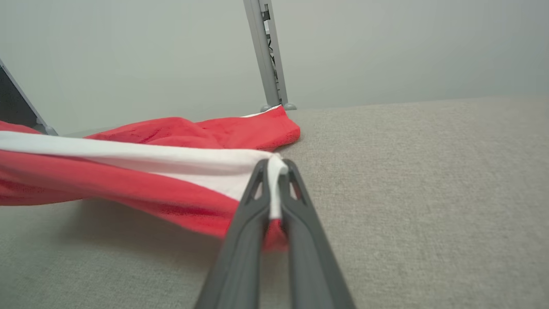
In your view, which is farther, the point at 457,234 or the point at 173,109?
the point at 173,109

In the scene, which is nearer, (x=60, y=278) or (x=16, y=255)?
(x=60, y=278)

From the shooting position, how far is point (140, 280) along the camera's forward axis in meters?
0.191

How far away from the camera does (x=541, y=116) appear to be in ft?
0.896

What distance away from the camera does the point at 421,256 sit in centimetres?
16.5

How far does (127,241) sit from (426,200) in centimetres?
25.9

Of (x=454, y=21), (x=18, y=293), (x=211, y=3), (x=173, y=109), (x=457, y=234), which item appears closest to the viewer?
(x=457, y=234)

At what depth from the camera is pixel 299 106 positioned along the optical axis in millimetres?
708

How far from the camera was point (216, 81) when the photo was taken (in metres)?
0.725

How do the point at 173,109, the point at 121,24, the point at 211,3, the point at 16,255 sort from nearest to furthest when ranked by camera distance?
the point at 16,255 < the point at 211,3 < the point at 121,24 < the point at 173,109

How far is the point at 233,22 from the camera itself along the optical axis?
61.7cm

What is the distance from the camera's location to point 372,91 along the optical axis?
63.7cm

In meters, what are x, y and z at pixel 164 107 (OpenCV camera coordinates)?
(-0.362, -0.155, 0.822)

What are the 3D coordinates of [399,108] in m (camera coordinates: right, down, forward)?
(0.179, -0.067, 0.355)

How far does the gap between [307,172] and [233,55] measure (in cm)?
52.0

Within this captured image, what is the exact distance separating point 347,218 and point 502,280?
10.1 cm

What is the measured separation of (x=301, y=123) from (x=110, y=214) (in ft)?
0.835

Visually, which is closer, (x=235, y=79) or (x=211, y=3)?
(x=211, y=3)

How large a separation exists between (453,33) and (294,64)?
36.0cm

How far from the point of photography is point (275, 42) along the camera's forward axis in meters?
0.622

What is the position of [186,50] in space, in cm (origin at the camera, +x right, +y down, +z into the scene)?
(-24.2, -28.6, 68.7)

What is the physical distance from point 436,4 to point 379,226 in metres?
0.542

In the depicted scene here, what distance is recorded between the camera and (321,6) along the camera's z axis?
1.812ft
